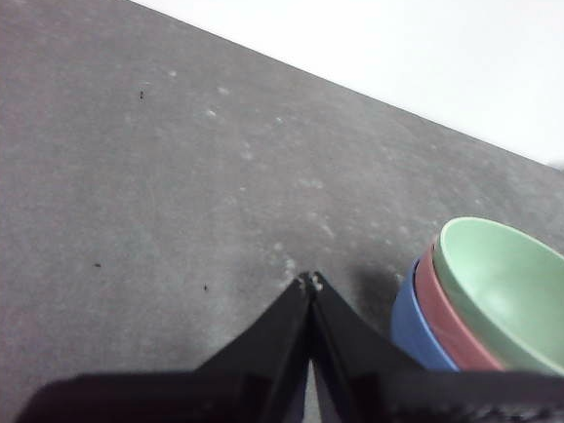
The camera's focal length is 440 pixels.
Could you check if the blue bowl at [417, 328] is to the left or right of the green bowl at [522, 299] in this image?
a) right b) left
b)
Judging by the picture, is the gripper right of the red bowl at [449, 326] or left of it?
a) left b) right
a)
